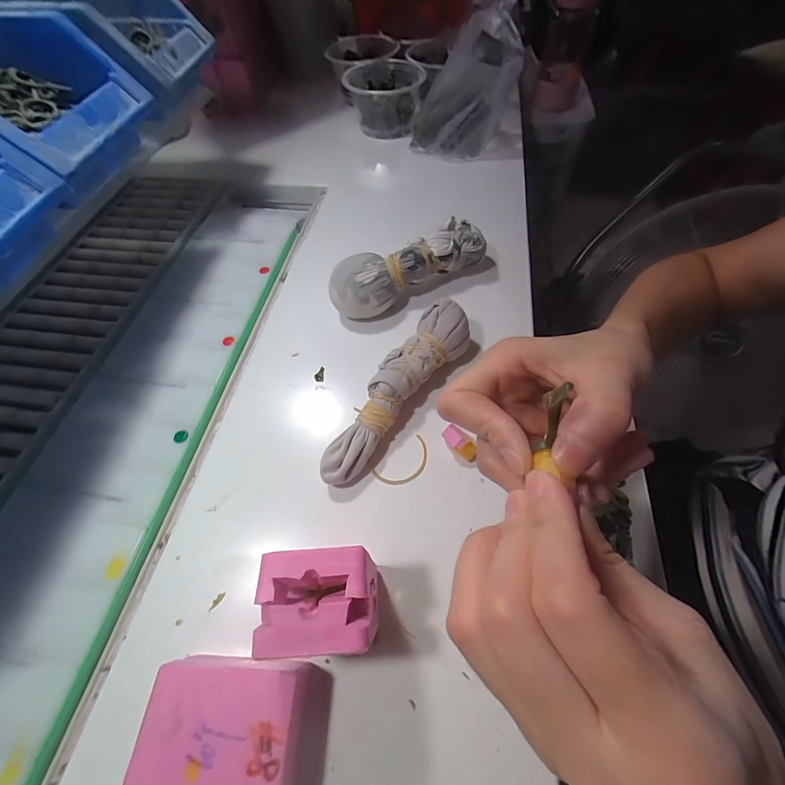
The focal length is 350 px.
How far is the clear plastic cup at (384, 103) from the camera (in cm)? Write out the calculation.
Endpoints: (342, 78), (426, 78)
Actual size ≈ 12.4 cm
Size in pixels = 426 - 342 = 84 px
Depth = focal length × actual size / size in pixels = 350 × 12.4 / 84 = 51.7 cm
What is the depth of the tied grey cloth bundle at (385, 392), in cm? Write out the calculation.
Endpoints: (463, 310), (320, 477)
Actual size ≈ 17.2 cm
Size in pixels = √((463 - 320)² + (477 - 310)²) = 220 px
Depth = focal length × actual size / size in pixels = 350 × 17.2 / 220 = 27.4 cm
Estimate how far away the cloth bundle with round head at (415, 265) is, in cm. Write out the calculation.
Endpoints: (332, 303), (479, 229)
Actual size ≈ 15.9 cm
Size in pixels = √((479 - 332)² + (303 - 229)²) = 165 px
Depth = focal length × actual size / size in pixels = 350 × 15.9 / 165 = 33.7 cm
